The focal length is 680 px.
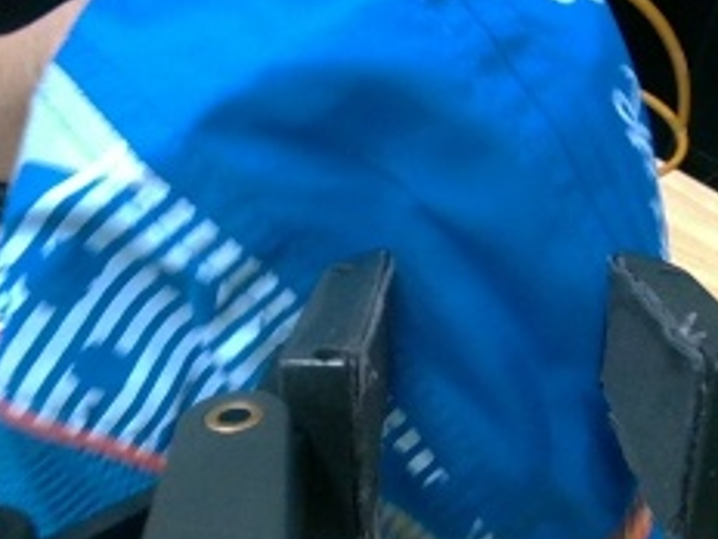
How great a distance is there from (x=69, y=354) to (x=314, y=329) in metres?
0.06

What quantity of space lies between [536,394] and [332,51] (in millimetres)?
62

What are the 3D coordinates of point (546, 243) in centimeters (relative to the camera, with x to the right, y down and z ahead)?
(2.9, -0.4, 10.0)

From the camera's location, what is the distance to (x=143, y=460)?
10.6 cm

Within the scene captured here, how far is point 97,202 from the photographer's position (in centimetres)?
10.8

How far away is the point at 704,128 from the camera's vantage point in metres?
1.61

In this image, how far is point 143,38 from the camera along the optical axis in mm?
111

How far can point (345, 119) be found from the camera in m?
0.11

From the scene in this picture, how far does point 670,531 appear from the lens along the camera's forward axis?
0.07 m

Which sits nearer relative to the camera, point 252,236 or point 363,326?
point 363,326

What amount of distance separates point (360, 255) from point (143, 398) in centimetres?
4.1

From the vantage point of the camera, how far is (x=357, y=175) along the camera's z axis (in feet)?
0.37

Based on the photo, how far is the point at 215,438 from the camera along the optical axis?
0.210 feet

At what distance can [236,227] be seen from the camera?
0.358 ft

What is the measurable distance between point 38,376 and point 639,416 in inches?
3.69

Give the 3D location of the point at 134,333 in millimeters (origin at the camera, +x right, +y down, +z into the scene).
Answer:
(-36, 10, 114)

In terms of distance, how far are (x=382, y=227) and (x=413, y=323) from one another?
0.78 inches

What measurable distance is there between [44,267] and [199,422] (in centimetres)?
5.9

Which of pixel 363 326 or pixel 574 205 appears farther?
pixel 574 205

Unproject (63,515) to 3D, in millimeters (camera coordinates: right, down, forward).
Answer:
(-43, 36, 102)

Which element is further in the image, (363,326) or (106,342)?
(106,342)
